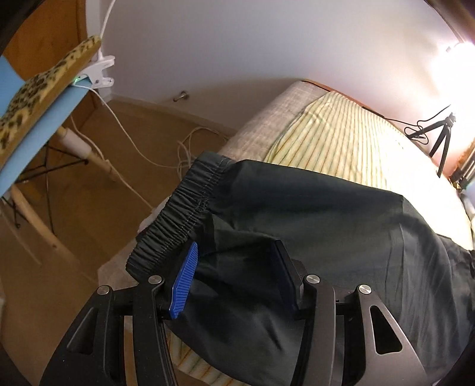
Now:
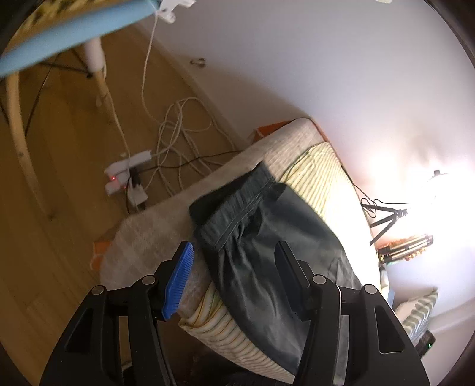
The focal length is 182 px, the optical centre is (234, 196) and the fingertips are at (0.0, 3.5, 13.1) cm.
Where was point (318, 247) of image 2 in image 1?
[349, 219]
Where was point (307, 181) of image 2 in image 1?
[313, 140]
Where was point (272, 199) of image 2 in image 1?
[226, 193]
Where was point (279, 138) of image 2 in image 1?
[260, 115]
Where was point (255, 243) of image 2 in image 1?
[221, 258]
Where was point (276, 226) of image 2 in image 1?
[250, 225]
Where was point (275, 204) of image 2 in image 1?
[236, 196]
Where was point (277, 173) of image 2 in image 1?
[260, 152]
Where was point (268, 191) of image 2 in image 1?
[217, 186]
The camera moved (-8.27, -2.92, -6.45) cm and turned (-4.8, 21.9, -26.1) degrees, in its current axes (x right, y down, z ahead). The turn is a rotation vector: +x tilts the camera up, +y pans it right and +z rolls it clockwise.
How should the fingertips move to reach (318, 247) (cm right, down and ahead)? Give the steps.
Match in image 1: (349, 219)
Lens distortion: large, but it has little effect on this depth
With the camera's turn undone = (349, 219) rotated by (4.8, -21.9, 26.1) degrees = (254, 229)
Disparity in x = 254 - 318 = -64 px
Pixels from centre = 254 - 234 = 20 px
Depth = (focal length * move right - pixels from centre * move ahead) / disparity = (182 * (-8.27) - 20 * (-6.45)) / (-64) = (-1505.14 - (-129)) / (-64) = -1376.14 / (-64) = 21.5 cm
Right of the camera: about 11.1 cm
Down from the camera: about 6.7 cm
Offset = (right, down, depth) - fingertips = (11.1, 6.7, 21.5) - (0.0, 3.5, 13.1) = (11.1, 3.2, 8.4) cm
Between the fingers? no
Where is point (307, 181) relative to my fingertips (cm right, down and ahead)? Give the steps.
Match in image 1: (313, 140)
Lens distortion: large, but it has little effect on this depth
With the camera's turn undone = (313, 140) rotated by (4.8, -21.9, 26.1) degrees = (260, 153)
Disparity in x = 260 - 307 = -47 px
Pixels from centre = 260 - 234 = 26 px
Depth = (focal length * move right - pixels from centre * move ahead) / disparity = (182 * (-8.27) - 26 * (-6.45)) / (-47) = (-1505.14 - (-167.7)) / (-47) = -1337.44 / (-47) = 28.5 cm
Right of the camera: about 12.1 cm
Down from the camera: about -2.5 cm
Offset = (right, down, depth) - fingertips = (12.1, -2.5, 28.5) - (0.0, 3.5, 13.1) = (12.1, -6.0, 15.4) cm
Between the fingers? no
